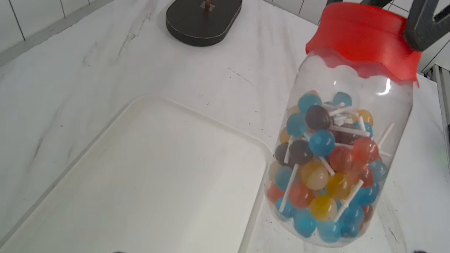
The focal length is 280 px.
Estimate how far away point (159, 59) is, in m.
0.477
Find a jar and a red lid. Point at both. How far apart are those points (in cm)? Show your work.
Jar: at (348, 107), depth ≈ 15.7 cm
Red lid: at (359, 30), depth ≈ 15.6 cm
Gap across the image ≈ 4.0 cm
Depth gap = 15.7 - 15.6 = 0.1 cm
Distance = √(gap across the image² + depth gap²) = √(4.0² + 0.1²) = 4.0 cm
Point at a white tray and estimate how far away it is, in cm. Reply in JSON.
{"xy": [157, 195], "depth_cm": 33.6}
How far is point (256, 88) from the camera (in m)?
0.500
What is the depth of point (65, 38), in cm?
44.9
